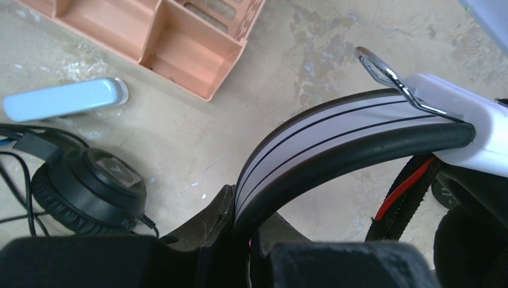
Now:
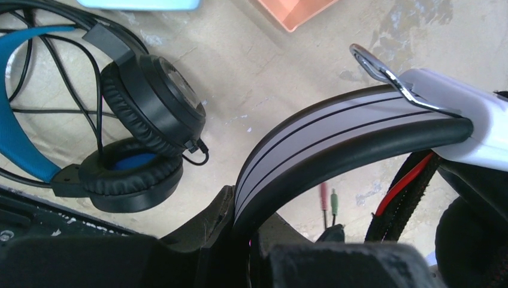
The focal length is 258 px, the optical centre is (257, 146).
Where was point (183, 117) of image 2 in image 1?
[113, 198]
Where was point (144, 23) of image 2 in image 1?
[81, 123]
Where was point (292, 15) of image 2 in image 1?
[212, 87]
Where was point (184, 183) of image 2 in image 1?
hidden
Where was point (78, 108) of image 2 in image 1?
[26, 213]
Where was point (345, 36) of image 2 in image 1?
[269, 93]
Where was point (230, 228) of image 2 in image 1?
on the gripper
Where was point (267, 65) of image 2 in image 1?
[204, 133]
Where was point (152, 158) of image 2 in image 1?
hidden
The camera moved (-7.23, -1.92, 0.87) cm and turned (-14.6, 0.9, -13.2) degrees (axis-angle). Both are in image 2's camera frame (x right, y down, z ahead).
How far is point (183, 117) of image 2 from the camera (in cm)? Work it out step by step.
Same point in image 1: (113, 198)
Lens distortion: small
Corrected for the turn = (113, 198) rotated by (14.6, -0.9, 13.2) degrees = (107, 97)
Disparity in x = 107 - 183 = -76 px
Pixels from centre = 107 - 257 = -150 px
Depth = (focal length * move right - pixels from centre * move ahead) / disparity = (258 * (-7.23) - (-150) * 0.87) / (-76) = (-1865.34 - (-130.5)) / (-76) = -1734.84 / (-76) = 22.8 cm
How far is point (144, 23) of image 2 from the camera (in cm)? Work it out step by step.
Same point in image 1: (81, 123)
Lens distortion: small
Corrected for the turn = (81, 123) rotated by (14.6, -0.9, 13.2) degrees = (79, 8)
Disparity in x = 79 - 144 = -65 px
Pixels from centre = 79 - 257 = -178 px
Depth = (focal length * move right - pixels from centre * move ahead) / disparity = (258 * (-7.23) - (-178) * 0.87) / (-65) = (-1865.34 - (-154.86)) / (-65) = -1710.48 / (-65) = 26.3 cm
